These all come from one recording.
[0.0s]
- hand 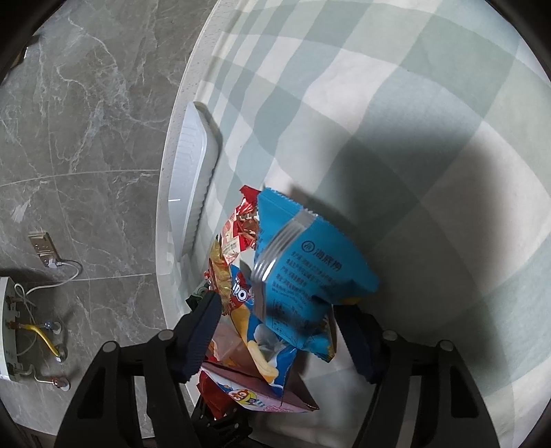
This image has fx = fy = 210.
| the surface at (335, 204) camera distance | 4.5 in. |
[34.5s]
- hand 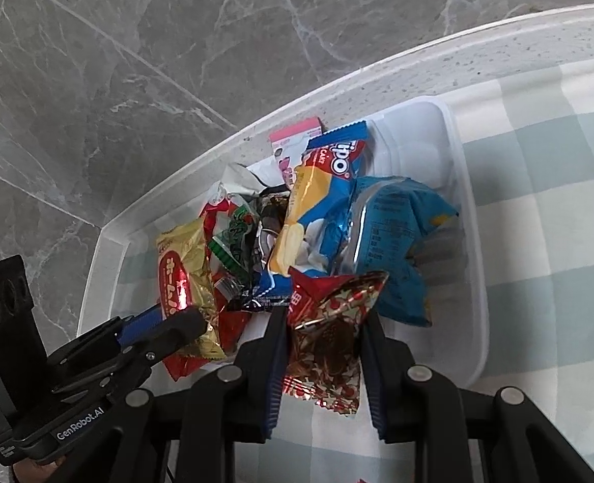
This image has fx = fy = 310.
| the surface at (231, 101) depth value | 9.9 in. |
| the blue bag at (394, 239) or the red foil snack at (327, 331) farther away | The blue bag. |
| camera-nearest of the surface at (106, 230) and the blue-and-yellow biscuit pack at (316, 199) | The blue-and-yellow biscuit pack at (316, 199). |
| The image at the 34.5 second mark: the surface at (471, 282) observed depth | 5.3 in. |
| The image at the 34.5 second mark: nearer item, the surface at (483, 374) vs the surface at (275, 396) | The surface at (275, 396). |
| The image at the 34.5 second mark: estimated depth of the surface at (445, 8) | 5.6 in. |
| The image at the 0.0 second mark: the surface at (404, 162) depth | 3.1 in. |
